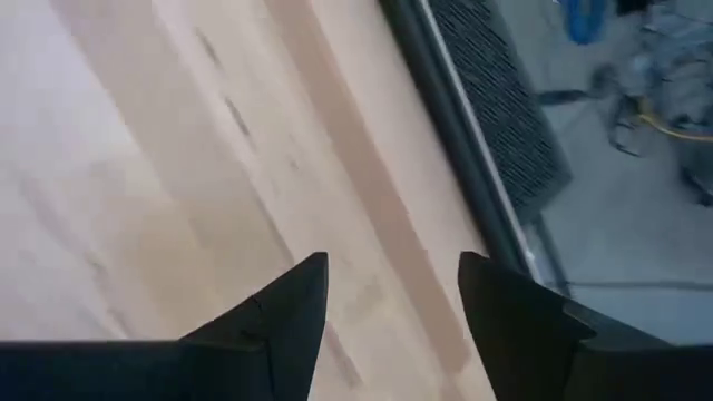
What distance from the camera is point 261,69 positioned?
220 millimetres

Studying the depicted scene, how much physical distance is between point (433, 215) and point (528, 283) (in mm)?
191

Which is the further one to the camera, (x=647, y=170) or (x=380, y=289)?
(x=647, y=170)

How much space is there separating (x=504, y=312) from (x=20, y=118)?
0.22 m

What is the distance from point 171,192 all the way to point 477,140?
0.693ft

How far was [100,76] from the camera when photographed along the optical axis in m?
0.18

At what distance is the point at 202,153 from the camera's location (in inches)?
8.00

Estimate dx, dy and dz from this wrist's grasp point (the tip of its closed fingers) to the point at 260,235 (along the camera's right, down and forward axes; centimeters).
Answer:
(-6.9, 0.1, 10.7)

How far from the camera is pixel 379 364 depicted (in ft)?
0.81

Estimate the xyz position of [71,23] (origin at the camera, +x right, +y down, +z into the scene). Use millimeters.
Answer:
(-143, -90, 179)

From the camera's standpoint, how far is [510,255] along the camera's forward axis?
0.29 m

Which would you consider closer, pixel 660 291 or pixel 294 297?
pixel 294 297

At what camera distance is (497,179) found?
0.920 ft

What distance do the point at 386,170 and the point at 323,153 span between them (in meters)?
0.05

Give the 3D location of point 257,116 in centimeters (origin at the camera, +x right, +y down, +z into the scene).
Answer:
(-6.0, -5.2, 21.8)

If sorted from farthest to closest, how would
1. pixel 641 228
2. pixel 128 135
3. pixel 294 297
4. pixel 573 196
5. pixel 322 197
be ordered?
pixel 641 228, pixel 573 196, pixel 322 197, pixel 128 135, pixel 294 297

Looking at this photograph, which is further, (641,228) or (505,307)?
(641,228)

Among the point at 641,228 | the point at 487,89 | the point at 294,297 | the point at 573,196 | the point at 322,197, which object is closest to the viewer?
the point at 294,297

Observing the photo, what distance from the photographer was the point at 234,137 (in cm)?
21.1

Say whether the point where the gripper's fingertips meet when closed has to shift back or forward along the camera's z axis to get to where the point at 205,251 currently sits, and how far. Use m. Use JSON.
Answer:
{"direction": "forward", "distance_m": 0.093}

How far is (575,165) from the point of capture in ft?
5.28

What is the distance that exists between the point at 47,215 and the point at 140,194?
0.133ft

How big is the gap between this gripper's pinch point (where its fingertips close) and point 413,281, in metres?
0.16

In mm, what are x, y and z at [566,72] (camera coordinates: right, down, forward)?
(930, -579, 1596)

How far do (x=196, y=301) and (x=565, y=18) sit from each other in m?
1.95

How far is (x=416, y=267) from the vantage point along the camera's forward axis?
0.26 meters

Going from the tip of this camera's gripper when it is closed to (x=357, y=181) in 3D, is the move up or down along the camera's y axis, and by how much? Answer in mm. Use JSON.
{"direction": "up", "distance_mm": 33}
